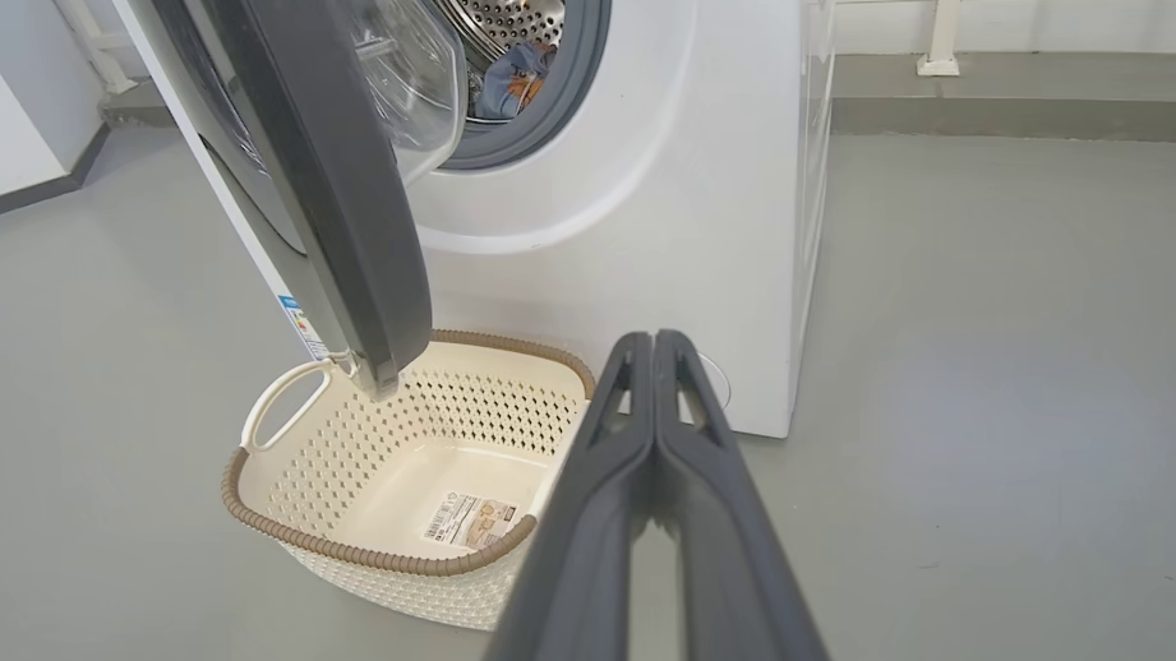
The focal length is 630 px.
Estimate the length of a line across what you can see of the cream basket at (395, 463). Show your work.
Physical size: about 22.5 cm
Edge pixels: (343, 588), (451, 332)
Apparent size = sqrt((451 - 343)^2 + (588 - 332)^2) = 278 px
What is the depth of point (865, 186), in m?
0.978
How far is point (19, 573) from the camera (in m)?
0.585
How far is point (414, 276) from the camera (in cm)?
24.4
